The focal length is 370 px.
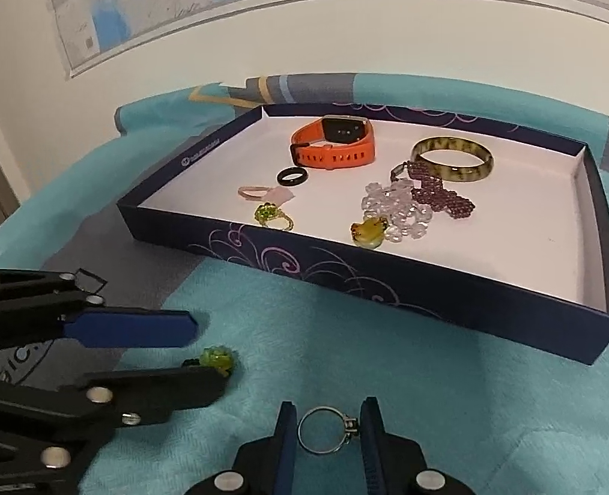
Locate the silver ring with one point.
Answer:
(324, 432)

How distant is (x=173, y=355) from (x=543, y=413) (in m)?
0.165

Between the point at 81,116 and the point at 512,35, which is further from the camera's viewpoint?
the point at 81,116

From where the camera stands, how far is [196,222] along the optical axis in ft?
0.653

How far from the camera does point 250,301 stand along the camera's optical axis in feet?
0.598

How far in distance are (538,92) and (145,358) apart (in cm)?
38.0

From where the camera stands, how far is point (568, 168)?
0.229 meters

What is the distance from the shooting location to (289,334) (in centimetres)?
16.0

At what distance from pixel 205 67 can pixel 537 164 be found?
1.394 ft

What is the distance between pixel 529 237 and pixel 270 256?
14.5cm

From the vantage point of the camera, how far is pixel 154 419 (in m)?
0.110

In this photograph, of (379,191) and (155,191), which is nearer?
(379,191)

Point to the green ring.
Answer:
(217,358)

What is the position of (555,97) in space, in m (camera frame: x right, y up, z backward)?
(0.229, 0.157, -0.270)

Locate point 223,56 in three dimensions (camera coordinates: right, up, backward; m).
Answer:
(-0.107, 0.258, -0.435)

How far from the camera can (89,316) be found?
5.22 inches

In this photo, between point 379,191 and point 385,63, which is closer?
point 379,191

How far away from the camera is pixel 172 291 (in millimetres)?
200

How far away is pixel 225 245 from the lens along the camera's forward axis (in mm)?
200
